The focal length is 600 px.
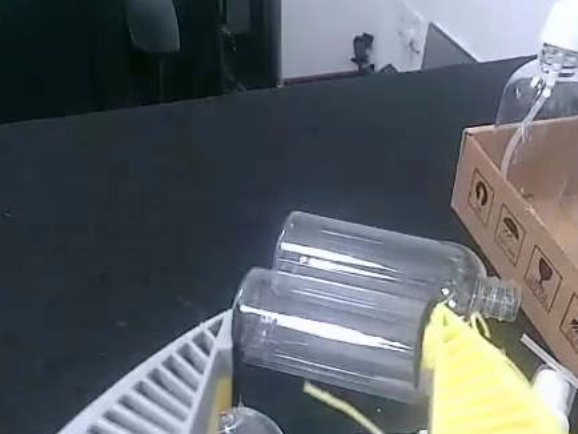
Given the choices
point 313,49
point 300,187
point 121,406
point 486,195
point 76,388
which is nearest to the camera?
point 121,406

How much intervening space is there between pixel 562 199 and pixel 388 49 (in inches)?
46.59

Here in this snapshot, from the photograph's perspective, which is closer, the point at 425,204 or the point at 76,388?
the point at 76,388

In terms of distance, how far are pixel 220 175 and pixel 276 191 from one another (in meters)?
0.045

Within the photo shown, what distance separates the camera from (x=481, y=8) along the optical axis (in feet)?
3.520

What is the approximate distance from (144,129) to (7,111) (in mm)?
291

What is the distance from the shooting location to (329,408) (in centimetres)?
27.1

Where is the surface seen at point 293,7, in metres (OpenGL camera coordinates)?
(0.013, 0.547, -1.597)

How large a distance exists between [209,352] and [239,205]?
11.26 inches

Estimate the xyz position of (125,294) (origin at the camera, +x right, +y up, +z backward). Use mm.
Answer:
(-90, -43, -333)

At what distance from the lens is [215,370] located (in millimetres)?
112

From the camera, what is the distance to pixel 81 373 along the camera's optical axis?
0.954 feet

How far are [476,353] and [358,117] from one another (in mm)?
399

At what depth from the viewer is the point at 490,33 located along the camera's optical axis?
3.476ft

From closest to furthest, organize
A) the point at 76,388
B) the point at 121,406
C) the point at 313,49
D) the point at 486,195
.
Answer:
the point at 121,406, the point at 76,388, the point at 486,195, the point at 313,49

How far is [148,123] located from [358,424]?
1.041 feet

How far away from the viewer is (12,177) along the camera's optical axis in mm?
430

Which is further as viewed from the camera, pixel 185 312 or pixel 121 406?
pixel 185 312

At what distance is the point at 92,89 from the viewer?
73.6 cm

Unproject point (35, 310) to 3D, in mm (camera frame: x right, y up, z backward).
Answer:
(-135, -50, -325)

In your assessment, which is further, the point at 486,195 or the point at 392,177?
the point at 392,177

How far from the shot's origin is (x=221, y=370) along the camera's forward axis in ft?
0.380

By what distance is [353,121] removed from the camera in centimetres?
49.0
